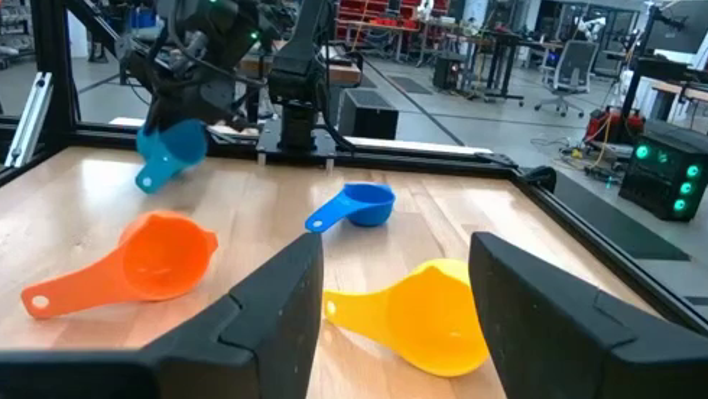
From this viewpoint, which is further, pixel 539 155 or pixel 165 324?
pixel 539 155

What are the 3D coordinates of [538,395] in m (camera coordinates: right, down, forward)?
(0.030, 0.032, 0.078)

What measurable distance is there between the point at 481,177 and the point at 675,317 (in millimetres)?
397

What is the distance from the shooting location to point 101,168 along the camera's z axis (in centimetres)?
64.9

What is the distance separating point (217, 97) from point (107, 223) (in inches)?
7.23

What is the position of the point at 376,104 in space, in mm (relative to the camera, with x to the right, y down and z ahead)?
(126, -529, 2610)

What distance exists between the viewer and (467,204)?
685 mm

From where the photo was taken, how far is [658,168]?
3.429 metres

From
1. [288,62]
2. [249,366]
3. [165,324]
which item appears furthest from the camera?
[288,62]

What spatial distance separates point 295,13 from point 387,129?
1.985 meters

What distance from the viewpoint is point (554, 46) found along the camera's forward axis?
5085mm

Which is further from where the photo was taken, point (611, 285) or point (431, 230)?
point (431, 230)

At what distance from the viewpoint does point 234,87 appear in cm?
56.3

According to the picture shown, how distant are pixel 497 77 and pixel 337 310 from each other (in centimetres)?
559.9

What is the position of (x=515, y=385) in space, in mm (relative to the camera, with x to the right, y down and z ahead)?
(29, 34, 86)

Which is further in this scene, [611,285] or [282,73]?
[282,73]

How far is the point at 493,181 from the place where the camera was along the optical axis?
0.796 meters

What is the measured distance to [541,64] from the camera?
5.560 meters

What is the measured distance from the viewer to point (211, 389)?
0.143 ft

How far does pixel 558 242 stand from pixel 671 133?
11.994ft

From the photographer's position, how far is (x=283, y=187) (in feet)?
2.185

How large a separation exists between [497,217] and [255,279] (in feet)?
2.004

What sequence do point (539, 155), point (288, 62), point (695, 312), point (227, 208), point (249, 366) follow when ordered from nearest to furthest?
point (249, 366), point (695, 312), point (227, 208), point (288, 62), point (539, 155)
